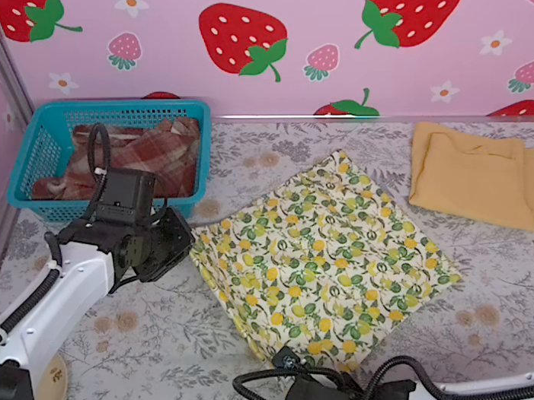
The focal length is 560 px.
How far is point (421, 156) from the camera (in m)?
1.155
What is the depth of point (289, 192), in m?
1.108
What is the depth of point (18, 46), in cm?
111.8
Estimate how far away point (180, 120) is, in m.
1.137
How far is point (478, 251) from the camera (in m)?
1.030
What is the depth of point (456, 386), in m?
0.565
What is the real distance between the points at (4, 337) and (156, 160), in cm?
66.1
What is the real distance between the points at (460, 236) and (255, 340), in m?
0.445
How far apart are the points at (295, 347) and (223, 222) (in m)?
0.268
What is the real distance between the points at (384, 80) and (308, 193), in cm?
31.0
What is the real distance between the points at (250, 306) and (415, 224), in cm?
36.1
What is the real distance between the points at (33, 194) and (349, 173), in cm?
61.3
